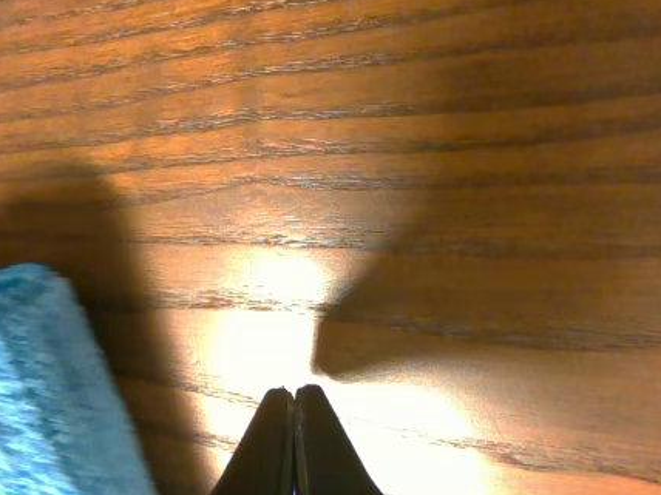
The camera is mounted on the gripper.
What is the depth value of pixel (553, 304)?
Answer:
8.8 centimeters
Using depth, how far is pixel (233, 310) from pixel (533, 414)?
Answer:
6.1 centimeters
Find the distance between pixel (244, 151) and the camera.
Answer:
9.4 centimeters
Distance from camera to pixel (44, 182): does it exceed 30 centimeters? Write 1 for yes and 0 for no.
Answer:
0
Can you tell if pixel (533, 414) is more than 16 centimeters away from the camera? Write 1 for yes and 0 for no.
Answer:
0
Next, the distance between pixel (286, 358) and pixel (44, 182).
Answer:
6.8 centimeters
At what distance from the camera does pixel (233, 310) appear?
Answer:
10.5 centimeters
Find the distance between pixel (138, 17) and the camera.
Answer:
9.1 centimeters
